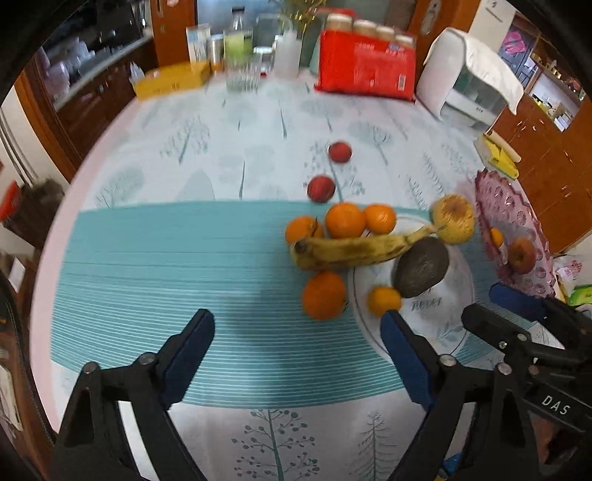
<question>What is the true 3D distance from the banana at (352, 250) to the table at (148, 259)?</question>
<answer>Around 22.3 centimetres, point to point.</answer>
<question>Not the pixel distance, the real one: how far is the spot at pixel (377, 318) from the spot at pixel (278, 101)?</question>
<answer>Roughly 41.8 centimetres.</answer>
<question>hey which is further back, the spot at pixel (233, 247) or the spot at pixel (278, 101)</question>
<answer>The spot at pixel (278, 101) is further.</answer>
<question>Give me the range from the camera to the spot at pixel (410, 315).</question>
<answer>22.9 centimetres.</answer>
